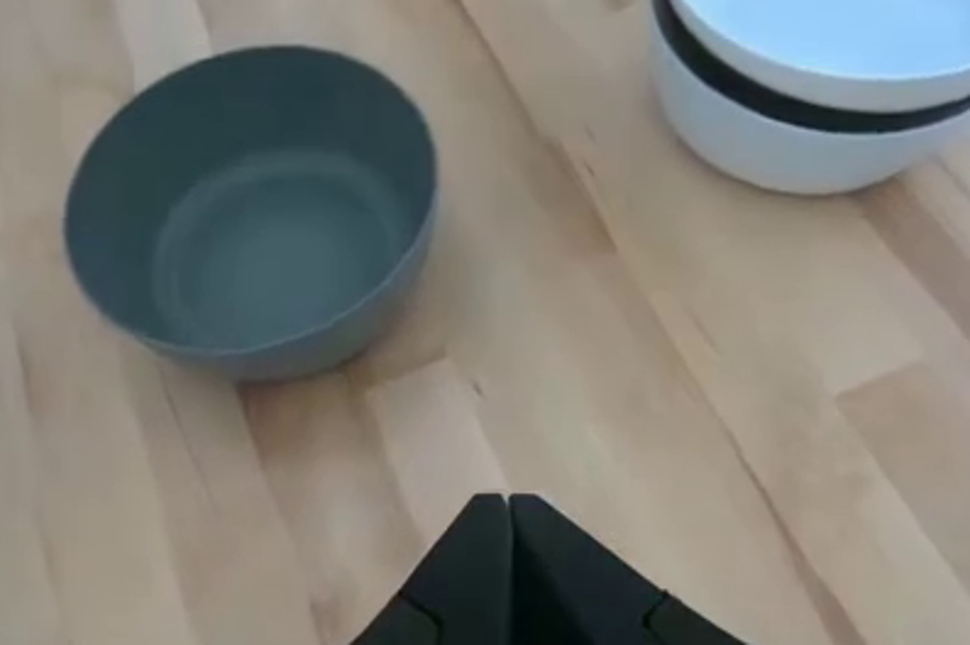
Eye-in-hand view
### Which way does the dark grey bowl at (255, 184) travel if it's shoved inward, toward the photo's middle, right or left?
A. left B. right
B

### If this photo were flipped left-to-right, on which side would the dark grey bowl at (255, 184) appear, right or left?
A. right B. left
A

